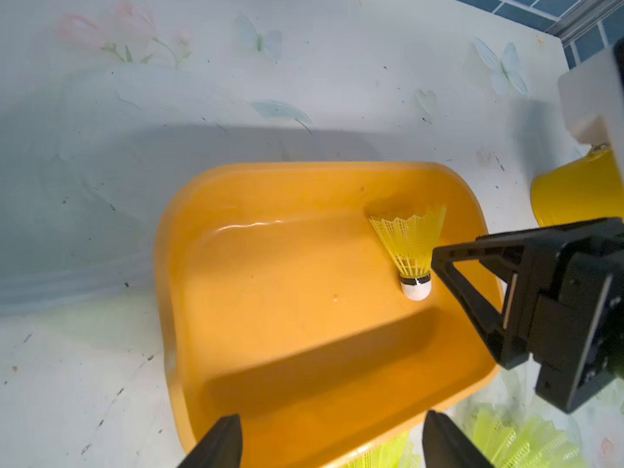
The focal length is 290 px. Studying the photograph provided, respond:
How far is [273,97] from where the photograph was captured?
268 mm

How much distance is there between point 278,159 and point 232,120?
0.148 ft

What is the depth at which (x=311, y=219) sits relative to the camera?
24.7 cm

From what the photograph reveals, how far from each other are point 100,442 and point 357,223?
224 mm

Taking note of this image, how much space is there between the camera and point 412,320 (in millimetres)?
263

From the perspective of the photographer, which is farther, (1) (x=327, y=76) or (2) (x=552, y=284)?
(1) (x=327, y=76)

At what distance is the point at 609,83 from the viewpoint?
0.093 metres

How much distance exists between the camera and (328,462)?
0.157 m

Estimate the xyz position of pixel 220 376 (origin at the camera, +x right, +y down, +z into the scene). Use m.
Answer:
(-0.061, 0.091, 0.198)

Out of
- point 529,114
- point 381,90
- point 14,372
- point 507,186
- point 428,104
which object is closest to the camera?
point 14,372

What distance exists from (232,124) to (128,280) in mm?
133

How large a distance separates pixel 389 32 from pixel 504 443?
1.366 ft

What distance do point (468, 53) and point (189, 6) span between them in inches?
13.91

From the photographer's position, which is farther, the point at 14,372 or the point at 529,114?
the point at 529,114

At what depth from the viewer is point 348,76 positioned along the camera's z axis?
0.308 m

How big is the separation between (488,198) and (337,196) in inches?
9.32

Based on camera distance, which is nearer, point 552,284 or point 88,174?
point 552,284

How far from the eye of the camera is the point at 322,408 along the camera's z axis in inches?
8.01

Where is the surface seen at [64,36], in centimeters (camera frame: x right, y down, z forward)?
(-16.4, -12.3, 21.7)

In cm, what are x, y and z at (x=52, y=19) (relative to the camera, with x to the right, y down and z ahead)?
(-17.1, -13.3, 21.6)

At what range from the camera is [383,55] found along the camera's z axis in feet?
1.101

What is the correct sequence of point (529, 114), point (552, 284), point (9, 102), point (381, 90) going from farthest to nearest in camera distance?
point (529, 114) → point (381, 90) → point (9, 102) → point (552, 284)

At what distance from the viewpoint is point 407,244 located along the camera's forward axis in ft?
0.795
